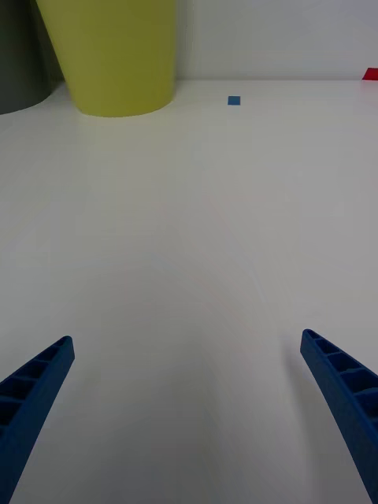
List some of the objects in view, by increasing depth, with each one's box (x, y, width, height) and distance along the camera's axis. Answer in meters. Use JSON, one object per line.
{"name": "yellow-green pot", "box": [37, 0, 139, 117], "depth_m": 0.381}
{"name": "dark gray pot", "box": [0, 0, 51, 114], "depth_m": 0.449}
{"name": "small blue square", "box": [228, 96, 13, 10], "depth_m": 0.475}

